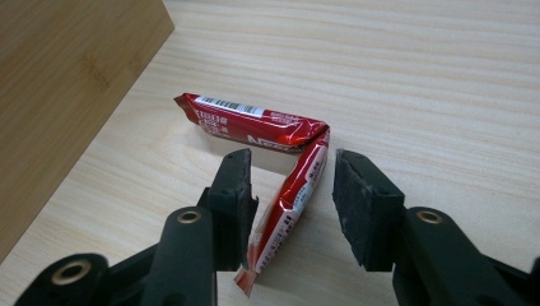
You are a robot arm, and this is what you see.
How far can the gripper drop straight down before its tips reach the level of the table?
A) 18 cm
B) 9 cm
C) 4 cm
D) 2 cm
D) 2 cm

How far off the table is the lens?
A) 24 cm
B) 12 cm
B) 12 cm

